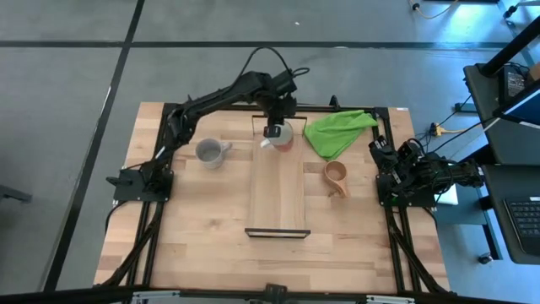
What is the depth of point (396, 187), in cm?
72.8
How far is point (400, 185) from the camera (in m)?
0.72
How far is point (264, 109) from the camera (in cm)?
83.9
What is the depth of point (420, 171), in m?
0.79
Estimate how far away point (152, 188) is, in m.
0.96
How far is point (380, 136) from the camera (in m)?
0.84
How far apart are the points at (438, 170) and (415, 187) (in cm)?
12.4
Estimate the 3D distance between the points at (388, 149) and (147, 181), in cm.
78.0
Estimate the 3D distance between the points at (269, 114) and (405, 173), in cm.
43.1
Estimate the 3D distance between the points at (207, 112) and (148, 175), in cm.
34.1
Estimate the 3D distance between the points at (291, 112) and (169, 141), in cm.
38.0
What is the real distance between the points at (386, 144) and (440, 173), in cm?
21.9
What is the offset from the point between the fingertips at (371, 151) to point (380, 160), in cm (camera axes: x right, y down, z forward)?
3.0, 2.6, 1.0
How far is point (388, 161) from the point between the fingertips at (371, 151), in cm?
5.8
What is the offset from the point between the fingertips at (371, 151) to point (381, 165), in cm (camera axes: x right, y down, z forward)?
3.6, 4.1, 1.9
